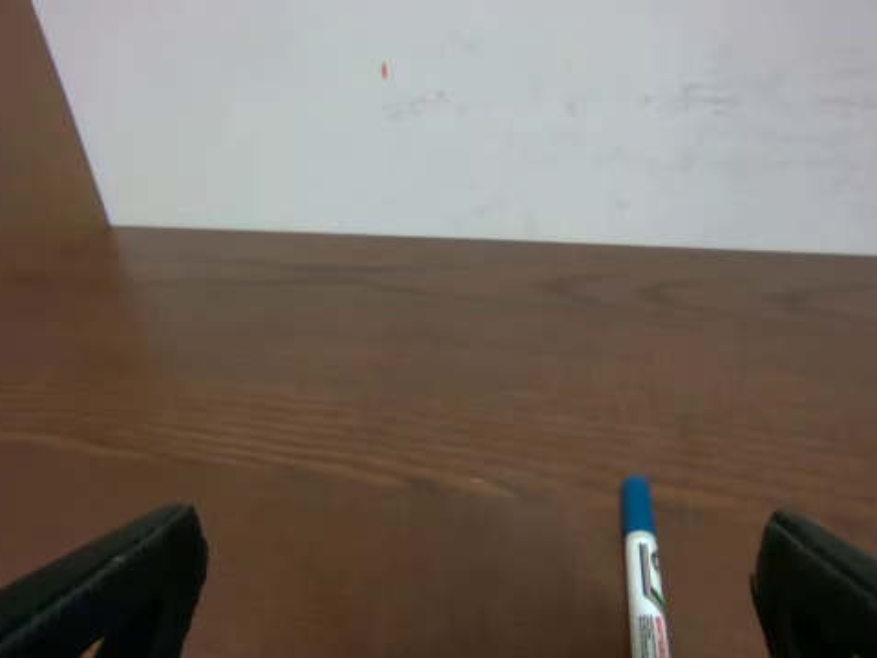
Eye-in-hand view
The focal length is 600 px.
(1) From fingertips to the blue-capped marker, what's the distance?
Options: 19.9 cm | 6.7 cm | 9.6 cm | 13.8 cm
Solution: 19.9 cm
